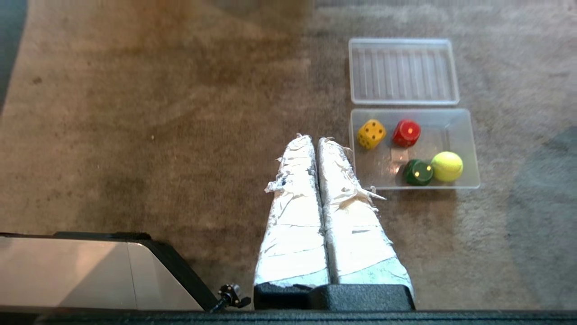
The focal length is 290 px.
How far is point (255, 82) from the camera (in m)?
0.756
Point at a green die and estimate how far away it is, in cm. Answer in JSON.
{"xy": [418, 172], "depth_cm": 64.3}
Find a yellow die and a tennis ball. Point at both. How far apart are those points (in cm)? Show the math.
Yellow die: at (371, 134), depth ≈ 66.0 cm
Tennis ball: at (446, 165), depth ≈ 64.4 cm
Offset across the image ≈ 17.9 cm
Depth offset = 66.0 − 64.4 = 1.6 cm
Distance = √(offset across the image² + depth offset²) = √(17.9² + 1.6²) = 18.0 cm
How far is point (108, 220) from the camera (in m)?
0.683
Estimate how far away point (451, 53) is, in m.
0.762
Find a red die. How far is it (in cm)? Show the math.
Pixel: (405, 132)
Edge pixels: (401, 147), (412, 120)
Size in the image = √((412 − 401)² + (147 − 120)²) = 29 px
True size ≈ 6.7 cm
Distance = focal length × true size ÷ size in the image = 290 × 6.7 ÷ 29 = 67.0 cm
